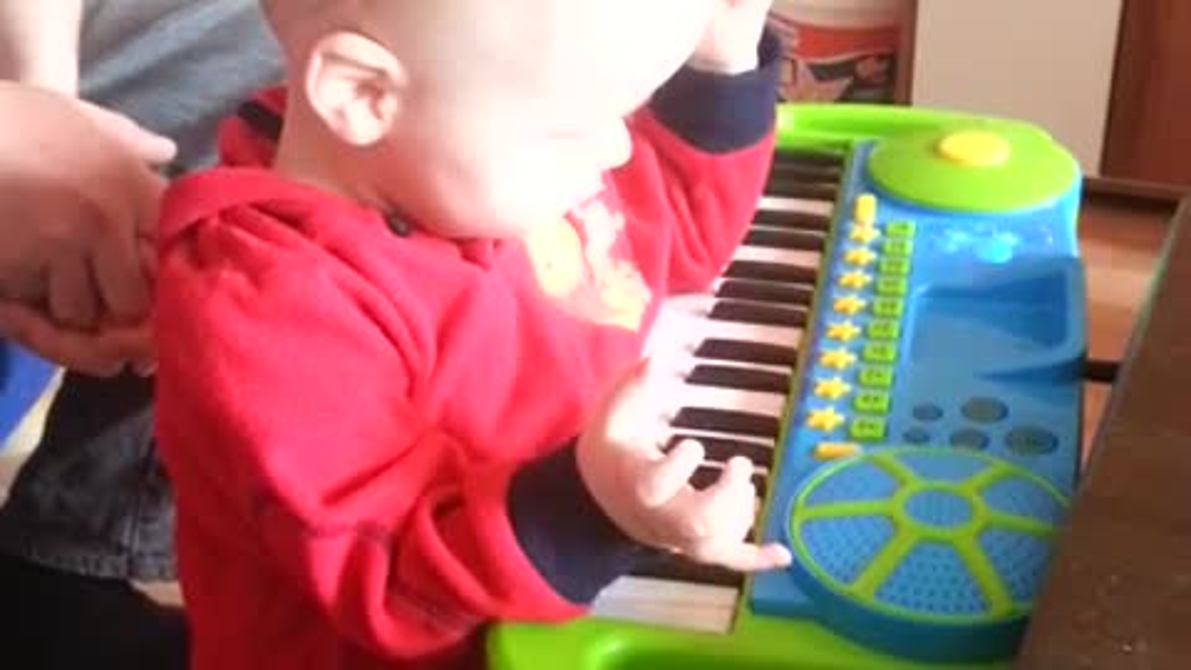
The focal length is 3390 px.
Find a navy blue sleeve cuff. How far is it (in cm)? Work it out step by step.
Location: (569, 529)
Edges: (524, 467), (606, 584)
Size in pixels = √((606 - 524)² + (584 - 467)²) = 143 px
Real size ≈ 6.7 cm
Depth = focal length × real size / size in pixels = 3390 × 6.7 / 143 = 158.8 cm
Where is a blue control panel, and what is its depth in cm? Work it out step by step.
Location: (929, 423)
Edges: (889, 651), (968, 214)
Size in pixels = √((968 - 889)² + (651 - 214)²) = 444 px
Real size ≈ 22.4 cm
Depth = focal length × real size / size in pixels = 3390 × 22.4 / 444 = 171.0 cm
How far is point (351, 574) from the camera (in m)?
1.601
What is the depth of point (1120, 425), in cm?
153.2
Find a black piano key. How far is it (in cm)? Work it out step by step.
Location: (728, 423)
Edges: (676, 415), (780, 428)
Size in pixels = √((780 - 676)² + (428 - 415)²) = 105 px
Real size ≈ 5.4 cm
Depth = focal length × real size / size in pixels = 3390 × 5.4 / 105 = 174.3 cm
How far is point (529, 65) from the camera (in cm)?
158.1
